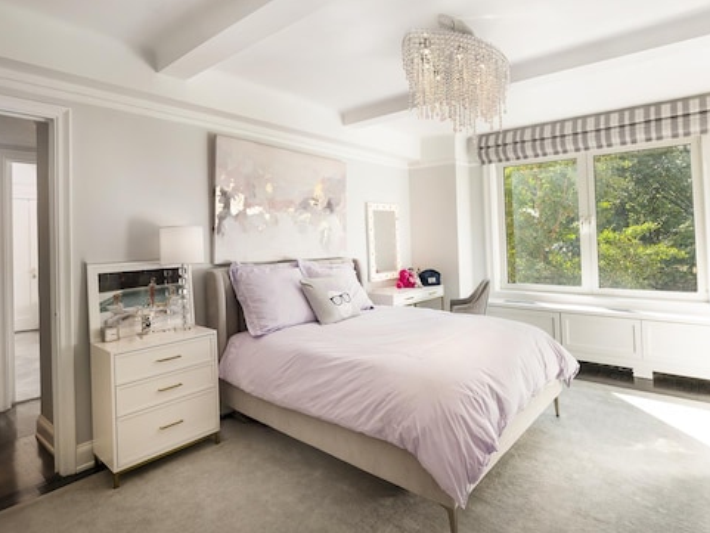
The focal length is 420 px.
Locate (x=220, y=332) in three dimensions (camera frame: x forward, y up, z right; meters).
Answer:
(3.05, -0.46, -0.94)

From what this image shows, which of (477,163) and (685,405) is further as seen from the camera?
(477,163)

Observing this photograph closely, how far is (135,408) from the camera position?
2461mm

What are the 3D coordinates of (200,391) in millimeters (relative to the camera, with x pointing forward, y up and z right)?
(2745, -788, -967)

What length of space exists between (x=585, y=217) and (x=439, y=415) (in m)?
3.37

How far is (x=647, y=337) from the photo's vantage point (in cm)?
360

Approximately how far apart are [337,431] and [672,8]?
2935mm

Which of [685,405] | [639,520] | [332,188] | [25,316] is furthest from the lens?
[25,316]

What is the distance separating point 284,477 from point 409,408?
100 centimetres

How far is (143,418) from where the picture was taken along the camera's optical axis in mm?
2500

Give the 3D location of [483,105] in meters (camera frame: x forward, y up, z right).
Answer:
(2.43, 0.96, 0.77)

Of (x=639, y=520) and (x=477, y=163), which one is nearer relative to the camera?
(x=639, y=520)

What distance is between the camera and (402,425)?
1.84m

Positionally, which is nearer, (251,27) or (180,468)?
(251,27)

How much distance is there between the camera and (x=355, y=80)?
3228 mm

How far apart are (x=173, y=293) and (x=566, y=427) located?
286cm

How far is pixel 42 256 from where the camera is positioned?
2.81 metres

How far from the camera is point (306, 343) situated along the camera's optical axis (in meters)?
2.64

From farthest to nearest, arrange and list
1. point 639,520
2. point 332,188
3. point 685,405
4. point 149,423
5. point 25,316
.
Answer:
point 25,316, point 332,188, point 685,405, point 149,423, point 639,520

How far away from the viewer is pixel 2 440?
3.06 m

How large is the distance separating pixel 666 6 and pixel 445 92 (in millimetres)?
1272

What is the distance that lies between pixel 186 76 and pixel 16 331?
19.3ft

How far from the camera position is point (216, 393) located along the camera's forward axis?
2832mm
